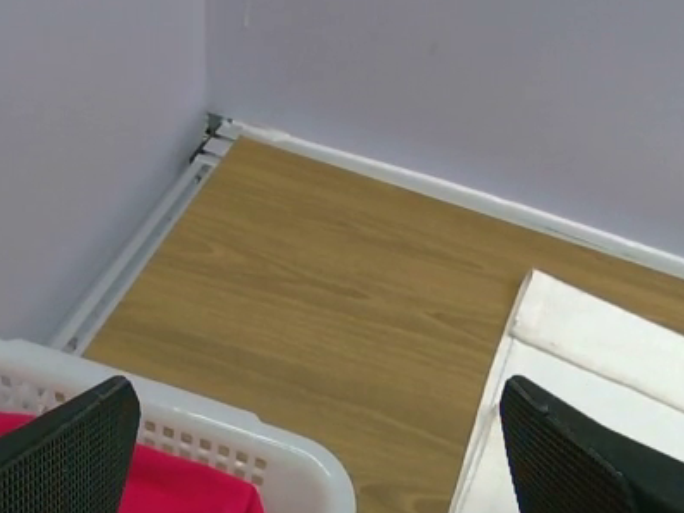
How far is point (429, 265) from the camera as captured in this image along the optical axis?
59.3 centimetres

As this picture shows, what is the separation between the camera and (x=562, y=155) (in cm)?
63.0

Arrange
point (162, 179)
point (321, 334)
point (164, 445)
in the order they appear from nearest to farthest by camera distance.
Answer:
point (164, 445) < point (321, 334) < point (162, 179)

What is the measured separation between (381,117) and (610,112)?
0.208 meters

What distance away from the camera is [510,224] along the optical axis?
650 millimetres

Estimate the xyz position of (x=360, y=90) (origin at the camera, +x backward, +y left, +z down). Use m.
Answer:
(-0.651, -0.018, -0.156)

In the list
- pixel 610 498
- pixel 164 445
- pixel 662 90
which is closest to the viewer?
pixel 610 498

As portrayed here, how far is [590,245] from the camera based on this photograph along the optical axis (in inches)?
25.54

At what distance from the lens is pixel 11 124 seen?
1.400ft

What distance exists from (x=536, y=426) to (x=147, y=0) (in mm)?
511

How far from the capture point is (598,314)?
577 mm

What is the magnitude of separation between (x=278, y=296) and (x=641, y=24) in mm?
355

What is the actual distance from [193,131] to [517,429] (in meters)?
0.625

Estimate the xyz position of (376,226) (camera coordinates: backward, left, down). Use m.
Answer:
(-0.619, -0.031, -0.027)

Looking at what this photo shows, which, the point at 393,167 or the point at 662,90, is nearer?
the point at 662,90

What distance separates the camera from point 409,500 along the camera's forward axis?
1.432 feet

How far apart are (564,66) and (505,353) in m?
0.246

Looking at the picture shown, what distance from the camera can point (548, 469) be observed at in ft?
0.378

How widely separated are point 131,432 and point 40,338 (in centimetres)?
42.4

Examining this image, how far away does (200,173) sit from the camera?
26.09 inches

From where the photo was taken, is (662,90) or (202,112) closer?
(662,90)

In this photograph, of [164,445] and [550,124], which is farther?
[550,124]

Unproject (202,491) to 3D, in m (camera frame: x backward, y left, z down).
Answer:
(-0.336, 0.071, 0.120)
